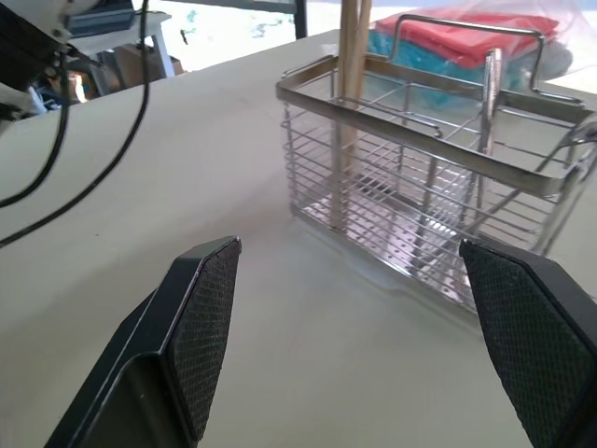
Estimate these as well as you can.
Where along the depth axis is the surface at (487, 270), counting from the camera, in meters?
0.087
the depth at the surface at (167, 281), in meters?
0.071
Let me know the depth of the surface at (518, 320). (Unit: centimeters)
7.4
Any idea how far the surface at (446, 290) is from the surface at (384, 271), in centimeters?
5.1
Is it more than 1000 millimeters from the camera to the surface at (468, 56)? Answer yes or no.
no
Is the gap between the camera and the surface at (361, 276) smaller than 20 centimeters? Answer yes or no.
no
